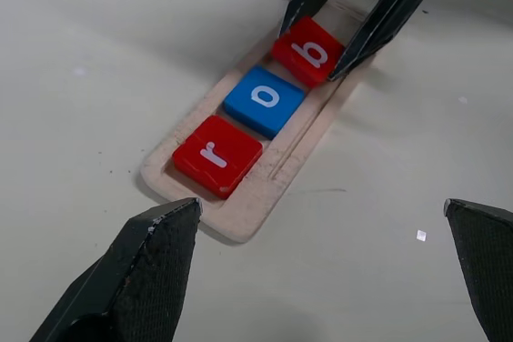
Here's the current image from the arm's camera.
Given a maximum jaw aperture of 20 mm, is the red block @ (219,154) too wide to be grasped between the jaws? Yep
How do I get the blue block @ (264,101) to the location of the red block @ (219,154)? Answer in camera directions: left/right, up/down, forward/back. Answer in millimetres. Left 19 mm, then down 28 mm, then back 17 mm
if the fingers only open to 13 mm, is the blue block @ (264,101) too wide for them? Yep
